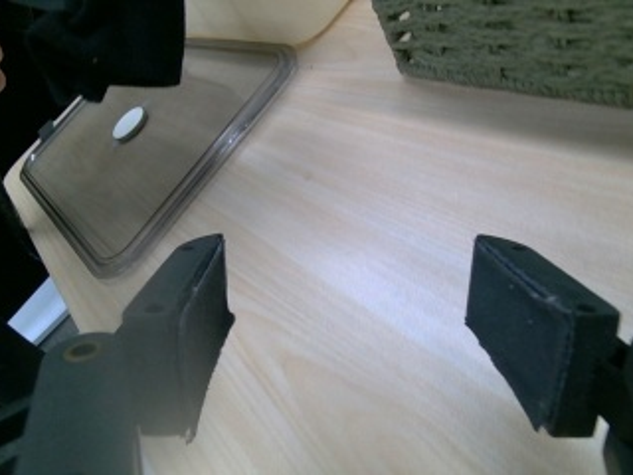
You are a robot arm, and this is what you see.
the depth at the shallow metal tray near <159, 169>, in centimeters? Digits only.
30.9
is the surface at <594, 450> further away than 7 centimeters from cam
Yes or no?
Yes
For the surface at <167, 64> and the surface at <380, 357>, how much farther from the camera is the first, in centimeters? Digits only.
4.1
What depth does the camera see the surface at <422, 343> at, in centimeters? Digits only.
15.6
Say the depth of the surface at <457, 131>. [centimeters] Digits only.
19.9
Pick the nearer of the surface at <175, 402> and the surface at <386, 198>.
surface at <175, 402>
